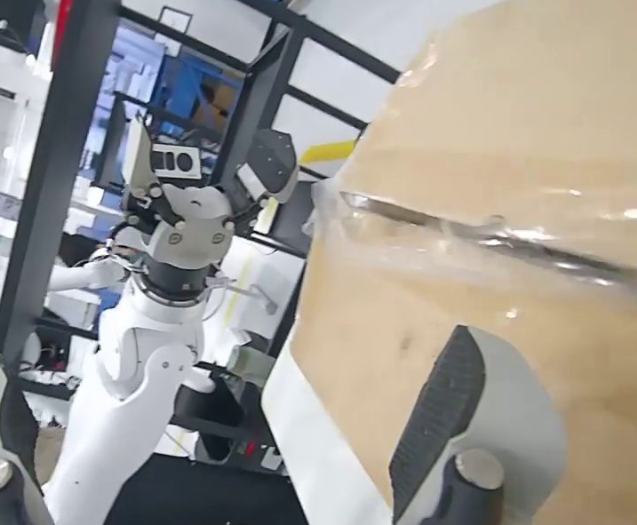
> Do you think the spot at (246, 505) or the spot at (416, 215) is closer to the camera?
Looks like the spot at (416, 215).
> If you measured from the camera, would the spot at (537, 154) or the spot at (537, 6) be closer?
I'd say the spot at (537, 154).
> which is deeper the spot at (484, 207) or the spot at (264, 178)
The spot at (264, 178) is deeper.
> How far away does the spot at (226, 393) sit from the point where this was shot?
Roughly 132.1 cm.
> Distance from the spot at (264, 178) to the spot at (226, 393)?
Just about 112.5 cm.
